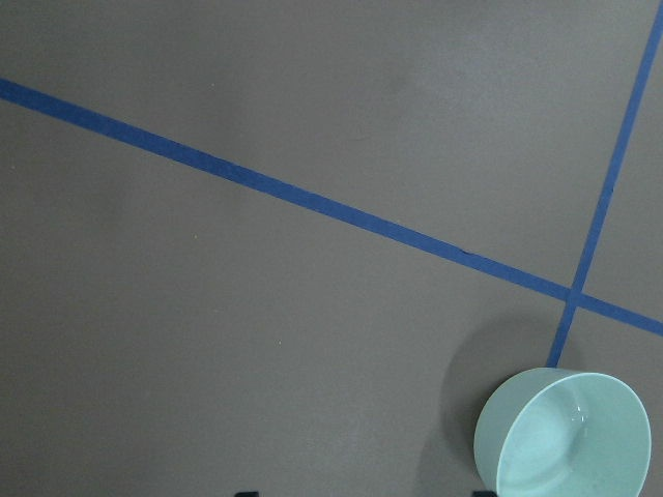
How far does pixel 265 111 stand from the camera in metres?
0.28

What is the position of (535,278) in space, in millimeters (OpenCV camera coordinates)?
(143, 19, 337)

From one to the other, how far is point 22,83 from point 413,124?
0.22m

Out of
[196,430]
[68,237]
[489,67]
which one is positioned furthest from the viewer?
[489,67]

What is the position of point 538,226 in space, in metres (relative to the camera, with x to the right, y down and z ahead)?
(0.143, -0.017, 0.333)

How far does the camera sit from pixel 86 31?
253 mm

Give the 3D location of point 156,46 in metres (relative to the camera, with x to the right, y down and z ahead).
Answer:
(-0.095, -0.112, 0.262)

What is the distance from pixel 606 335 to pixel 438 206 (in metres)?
0.17

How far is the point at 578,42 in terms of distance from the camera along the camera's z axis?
1.075ft

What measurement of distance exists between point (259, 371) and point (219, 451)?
2.15 inches

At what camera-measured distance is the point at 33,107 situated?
25.0 centimetres

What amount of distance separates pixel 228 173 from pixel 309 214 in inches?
2.10

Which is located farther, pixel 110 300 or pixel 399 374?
pixel 399 374

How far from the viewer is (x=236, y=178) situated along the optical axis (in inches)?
11.01

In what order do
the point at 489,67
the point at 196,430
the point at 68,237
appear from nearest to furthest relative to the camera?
the point at 68,237 < the point at 196,430 < the point at 489,67

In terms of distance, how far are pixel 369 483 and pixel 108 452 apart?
164mm

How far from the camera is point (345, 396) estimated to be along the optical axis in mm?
309

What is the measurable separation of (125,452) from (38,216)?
14.2 cm

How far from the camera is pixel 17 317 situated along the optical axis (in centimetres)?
25.8

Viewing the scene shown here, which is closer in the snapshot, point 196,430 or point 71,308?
point 71,308

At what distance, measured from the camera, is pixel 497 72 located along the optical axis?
31.5cm

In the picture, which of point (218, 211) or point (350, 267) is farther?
point (350, 267)

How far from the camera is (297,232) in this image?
0.957 ft
